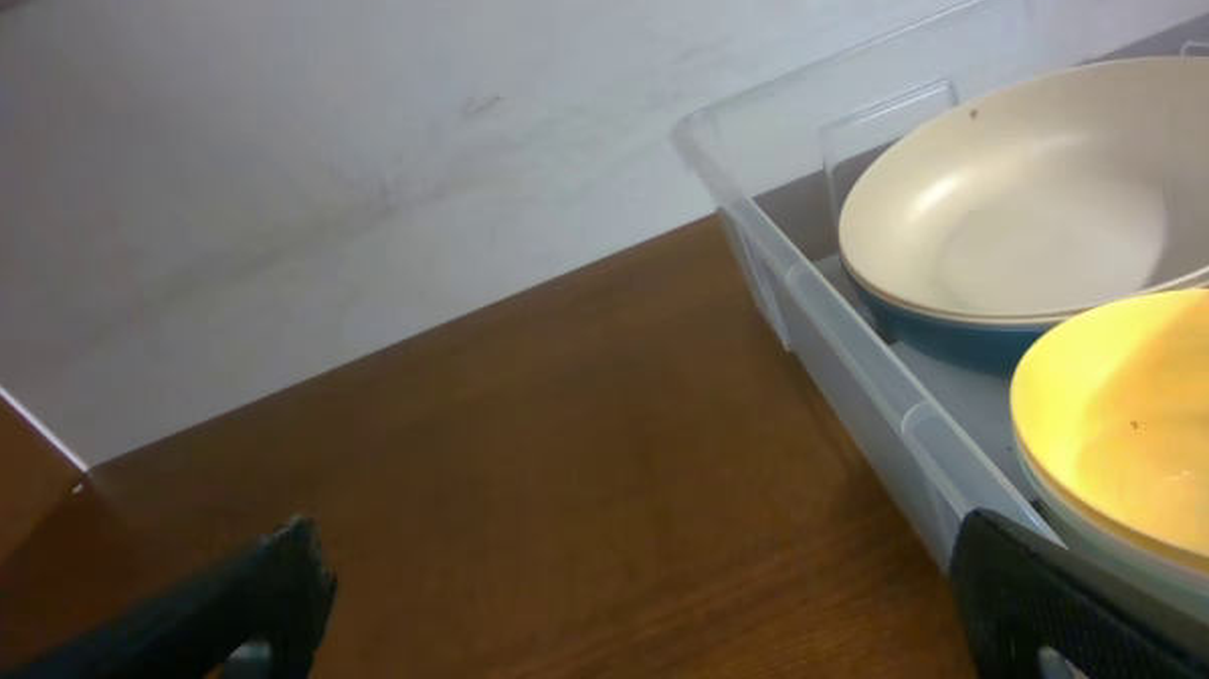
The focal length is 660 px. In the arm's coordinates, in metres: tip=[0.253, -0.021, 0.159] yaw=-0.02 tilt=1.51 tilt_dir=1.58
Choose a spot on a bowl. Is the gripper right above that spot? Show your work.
Bowl: at (1151, 405)
Going straight down, the gripper lands: below the image
Error right in the image: about 0.155 m
Error up in the image: about 0.135 m
Image right, in the arm's axes = (cos(yaw), sin(yaw)) = (cos(-0.02), sin(-0.02)) = (1.000, -0.020)
Image up, in the arm's axes = (-sin(yaw), cos(yaw)) = (0.020, 1.000)
Move = error right * image right + error up * image up = 0.155 * (1.000, -0.020) + 0.135 * (0.020, 1.000) = (0.158, 0.132) m
Goal = tip + move = (0.253, -0.021) + (0.158, 0.132) = (0.411, 0.111) m
Length of the move = sqrt(0.158^2 + 0.132^2) = 0.206 m
Lined up (within 0.02 m)? 0.206 >= 0.02, so no
